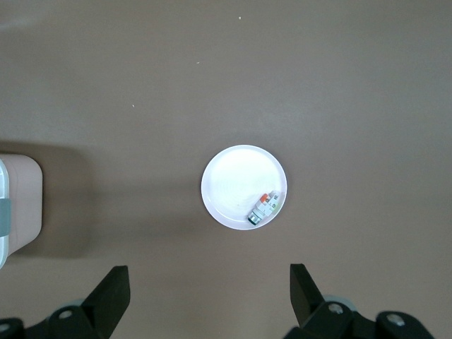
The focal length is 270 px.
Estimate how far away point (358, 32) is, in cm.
57.7
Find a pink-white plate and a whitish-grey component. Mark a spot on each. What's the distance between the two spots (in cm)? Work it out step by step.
Pink-white plate: at (233, 184), depth: about 60.3 cm
Whitish-grey component: at (263, 208), depth: about 57.8 cm
Offset across the image: about 7.9 cm
Depth offset = 60.3 - 57.8 = 2.5 cm
Distance = sqrt(offset across the image^2 + depth offset^2) = sqrt(7.9^2 + 2.5^2) = 8.3 cm
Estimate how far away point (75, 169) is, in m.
0.603
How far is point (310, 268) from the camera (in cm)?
62.1
